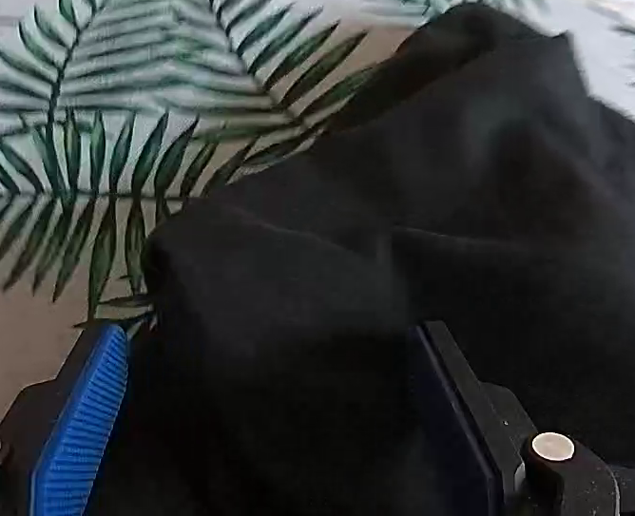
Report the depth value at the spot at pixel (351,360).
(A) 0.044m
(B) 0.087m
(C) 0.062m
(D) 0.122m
(D)
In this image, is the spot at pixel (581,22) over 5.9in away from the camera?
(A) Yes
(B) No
(A)
